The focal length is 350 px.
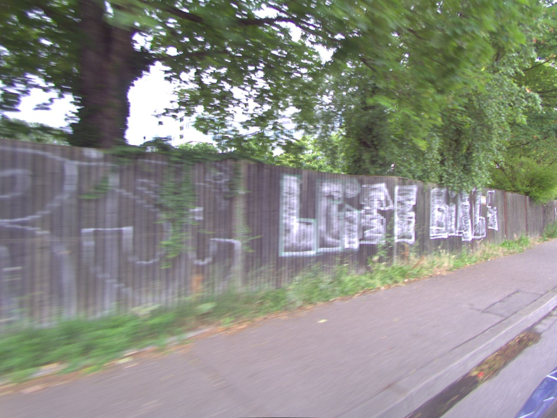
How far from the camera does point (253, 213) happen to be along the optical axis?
5.06 m

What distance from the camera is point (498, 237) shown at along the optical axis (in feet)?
38.7

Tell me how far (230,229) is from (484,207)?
362 inches

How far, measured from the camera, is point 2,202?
10.8 feet

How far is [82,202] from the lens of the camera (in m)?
3.69

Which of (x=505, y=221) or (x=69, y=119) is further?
(x=505, y=221)

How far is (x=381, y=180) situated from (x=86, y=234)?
546 centimetres

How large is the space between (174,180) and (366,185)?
12.8 ft

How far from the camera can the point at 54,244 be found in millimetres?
3571

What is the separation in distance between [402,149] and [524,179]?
12.1 metres

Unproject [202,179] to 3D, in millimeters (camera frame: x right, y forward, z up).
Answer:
(-996, 4542, 379)

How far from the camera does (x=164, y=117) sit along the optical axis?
594 centimetres

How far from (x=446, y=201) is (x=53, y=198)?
28.3ft

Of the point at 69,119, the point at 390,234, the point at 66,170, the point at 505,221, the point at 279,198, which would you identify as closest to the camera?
the point at 66,170

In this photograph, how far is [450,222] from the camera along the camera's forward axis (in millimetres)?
9118

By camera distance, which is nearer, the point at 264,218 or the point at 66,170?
the point at 66,170

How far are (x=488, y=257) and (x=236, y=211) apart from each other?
26.3ft

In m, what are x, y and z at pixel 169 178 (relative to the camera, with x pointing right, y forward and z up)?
(-1.30, 4.13, 0.35)

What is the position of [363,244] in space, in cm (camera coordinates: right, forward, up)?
(167, 674, -66)

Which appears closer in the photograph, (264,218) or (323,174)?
(264,218)

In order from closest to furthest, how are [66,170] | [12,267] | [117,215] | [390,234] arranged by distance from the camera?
1. [12,267]
2. [66,170]
3. [117,215]
4. [390,234]

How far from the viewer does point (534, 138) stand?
10.9m

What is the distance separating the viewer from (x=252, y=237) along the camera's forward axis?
4500 mm
